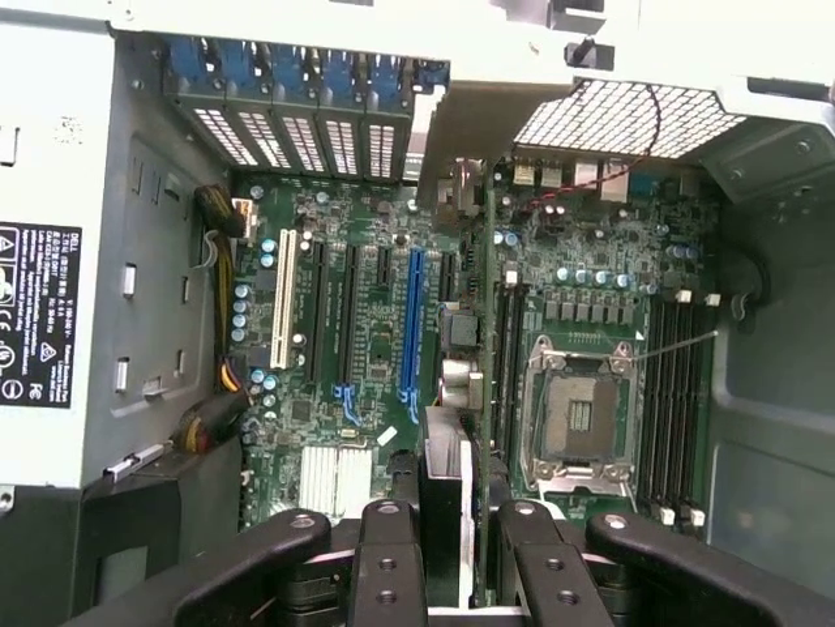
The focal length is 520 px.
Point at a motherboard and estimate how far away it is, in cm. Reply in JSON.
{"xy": [358, 286], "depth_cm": 32.9}
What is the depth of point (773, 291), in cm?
30.2
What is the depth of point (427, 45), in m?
0.18
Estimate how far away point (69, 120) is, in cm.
18.1
